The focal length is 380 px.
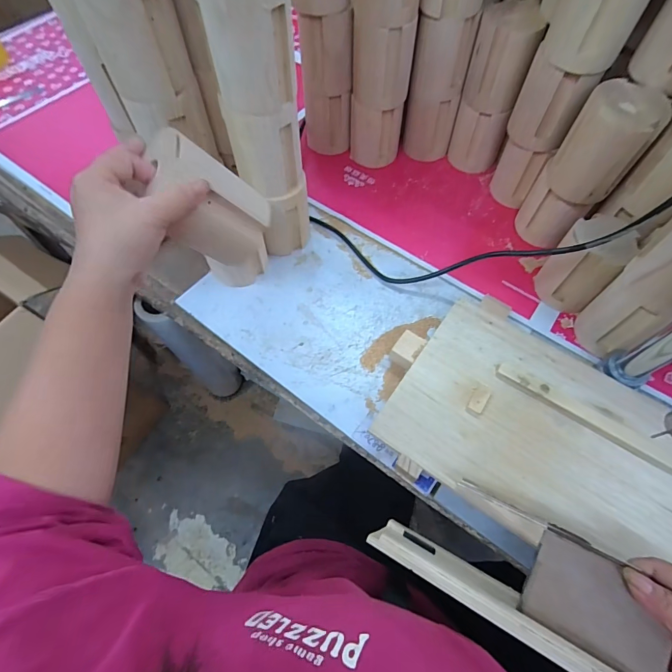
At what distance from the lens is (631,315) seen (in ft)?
1.312

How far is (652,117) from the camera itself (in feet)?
1.222

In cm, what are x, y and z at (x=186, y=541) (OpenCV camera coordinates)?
(-39.2, 54.3, 98.2)

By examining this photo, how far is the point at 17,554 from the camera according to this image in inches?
7.81

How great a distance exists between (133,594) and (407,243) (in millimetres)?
502

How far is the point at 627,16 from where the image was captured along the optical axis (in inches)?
14.80

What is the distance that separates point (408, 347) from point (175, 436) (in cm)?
93.1

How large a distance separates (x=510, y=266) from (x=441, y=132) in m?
0.244

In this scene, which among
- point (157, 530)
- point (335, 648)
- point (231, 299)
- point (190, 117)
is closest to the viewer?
point (335, 648)

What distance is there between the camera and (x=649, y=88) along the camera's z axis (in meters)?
0.393

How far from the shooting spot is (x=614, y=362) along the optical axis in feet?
1.394

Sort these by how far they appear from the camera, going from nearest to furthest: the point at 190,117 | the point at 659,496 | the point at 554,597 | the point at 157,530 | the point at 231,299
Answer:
the point at 554,597
the point at 659,496
the point at 190,117
the point at 231,299
the point at 157,530

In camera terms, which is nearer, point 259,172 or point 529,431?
point 529,431

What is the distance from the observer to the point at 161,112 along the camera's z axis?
15.86 inches

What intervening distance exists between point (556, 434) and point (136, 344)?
3.774 ft

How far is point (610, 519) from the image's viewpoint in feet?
1.152

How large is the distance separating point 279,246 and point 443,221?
252 mm

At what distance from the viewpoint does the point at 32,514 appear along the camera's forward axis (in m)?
0.229

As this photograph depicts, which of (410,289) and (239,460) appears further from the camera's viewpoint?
(239,460)

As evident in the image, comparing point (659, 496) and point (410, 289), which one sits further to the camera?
point (410, 289)

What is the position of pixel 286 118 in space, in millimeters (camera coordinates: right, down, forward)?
(-51, -227, 403)

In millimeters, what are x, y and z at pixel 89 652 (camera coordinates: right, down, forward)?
(-111, 142, 167)

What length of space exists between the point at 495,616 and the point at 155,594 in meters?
0.251
